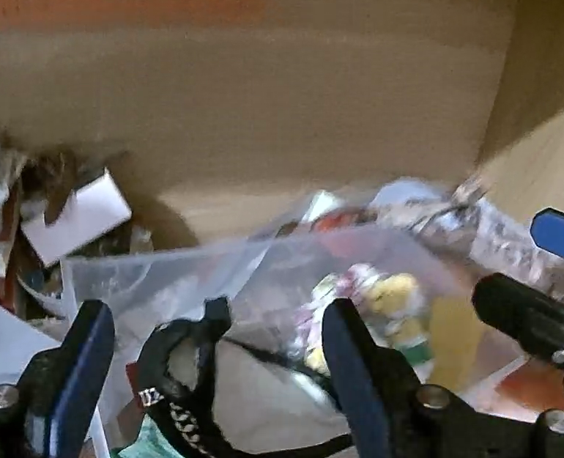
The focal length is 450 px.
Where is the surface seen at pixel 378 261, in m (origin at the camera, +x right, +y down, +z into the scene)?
(0.081, 0.027, 0.374)

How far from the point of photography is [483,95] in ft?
1.563

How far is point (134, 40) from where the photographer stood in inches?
11.54

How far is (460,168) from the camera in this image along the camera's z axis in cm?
52.9

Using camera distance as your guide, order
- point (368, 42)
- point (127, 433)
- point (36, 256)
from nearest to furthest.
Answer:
point (127, 433), point (36, 256), point (368, 42)

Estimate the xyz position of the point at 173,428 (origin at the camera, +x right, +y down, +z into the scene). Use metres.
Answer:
(-0.041, 0.080, 0.163)

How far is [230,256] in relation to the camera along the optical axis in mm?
297

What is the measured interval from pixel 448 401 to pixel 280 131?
0.338 metres

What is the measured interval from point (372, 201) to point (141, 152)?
0.259m

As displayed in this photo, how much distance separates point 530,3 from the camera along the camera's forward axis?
0.404 metres

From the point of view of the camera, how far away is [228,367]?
223 millimetres

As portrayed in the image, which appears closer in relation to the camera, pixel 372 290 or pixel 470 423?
pixel 470 423

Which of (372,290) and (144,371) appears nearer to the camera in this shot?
(144,371)

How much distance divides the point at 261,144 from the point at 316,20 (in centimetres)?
11.9

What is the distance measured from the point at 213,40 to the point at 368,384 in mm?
298

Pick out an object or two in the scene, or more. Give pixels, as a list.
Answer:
- clear bin (146, 272)

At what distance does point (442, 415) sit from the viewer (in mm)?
77

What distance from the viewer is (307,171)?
0.433m
